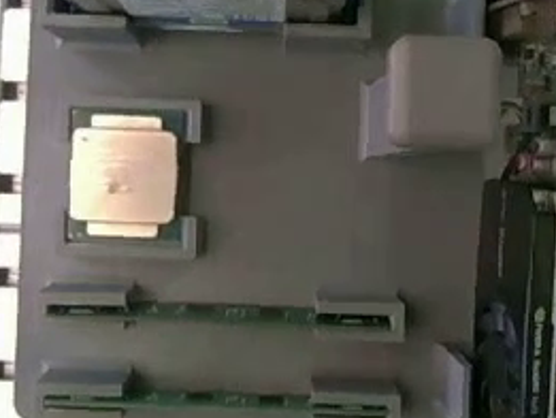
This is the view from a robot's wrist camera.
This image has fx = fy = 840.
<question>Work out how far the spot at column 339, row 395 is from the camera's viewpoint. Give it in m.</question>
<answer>approx. 0.34 m</answer>
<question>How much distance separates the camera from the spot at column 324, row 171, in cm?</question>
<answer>approx. 35 cm</answer>
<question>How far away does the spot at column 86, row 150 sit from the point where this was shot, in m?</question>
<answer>approx. 0.34 m</answer>
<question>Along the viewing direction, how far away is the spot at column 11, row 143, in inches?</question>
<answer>approx. 14 in</answer>
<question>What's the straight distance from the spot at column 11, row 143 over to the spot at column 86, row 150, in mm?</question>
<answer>approx. 43 mm</answer>
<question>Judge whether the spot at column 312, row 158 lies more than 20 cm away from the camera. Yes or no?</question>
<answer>yes</answer>
